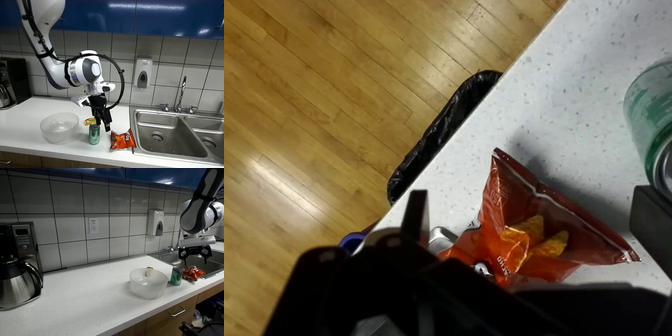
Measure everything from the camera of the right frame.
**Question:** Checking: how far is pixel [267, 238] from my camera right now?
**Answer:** The estimated depth of pixel [267, 238] from the camera is 1.60 m.

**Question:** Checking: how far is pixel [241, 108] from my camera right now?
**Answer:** The estimated depth of pixel [241, 108] from the camera is 1.34 m.

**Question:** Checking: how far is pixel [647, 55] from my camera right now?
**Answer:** The estimated depth of pixel [647, 55] from the camera is 0.24 m.

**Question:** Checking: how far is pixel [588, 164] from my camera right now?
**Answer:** The estimated depth of pixel [588, 164] from the camera is 0.28 m.

